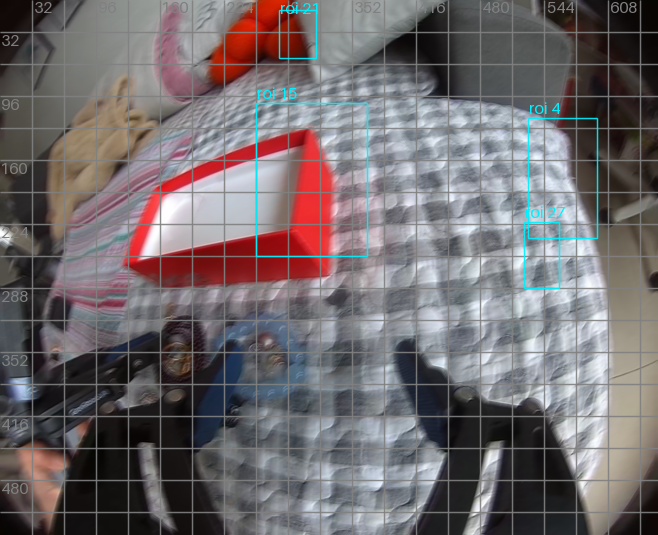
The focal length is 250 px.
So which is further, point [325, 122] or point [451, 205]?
point [325, 122]
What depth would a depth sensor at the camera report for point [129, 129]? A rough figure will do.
about 49cm
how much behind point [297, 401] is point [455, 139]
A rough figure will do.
about 4cm
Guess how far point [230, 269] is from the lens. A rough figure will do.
about 17cm
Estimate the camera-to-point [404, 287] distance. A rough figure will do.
about 15cm
